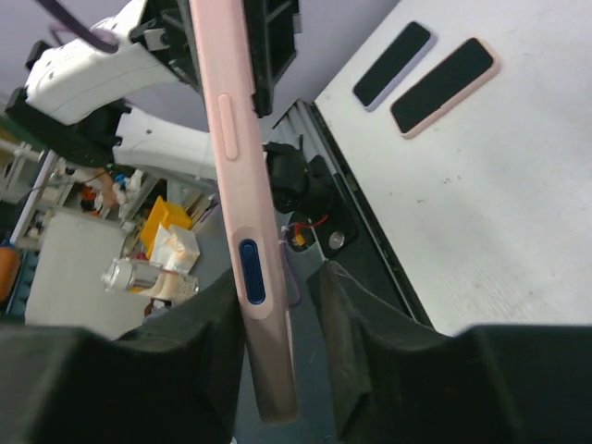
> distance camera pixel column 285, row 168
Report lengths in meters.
It's roughly 0.515 m from the lens.
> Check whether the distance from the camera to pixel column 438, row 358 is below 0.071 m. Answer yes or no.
yes
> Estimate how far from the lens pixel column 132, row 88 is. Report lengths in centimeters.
The depth is 34.2 cm.
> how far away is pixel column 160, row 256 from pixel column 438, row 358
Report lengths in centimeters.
I'd say 93.8 cm.
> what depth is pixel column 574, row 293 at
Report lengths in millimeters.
Maybe 327 mm.
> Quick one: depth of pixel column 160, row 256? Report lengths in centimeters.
Around 91.0 cm.
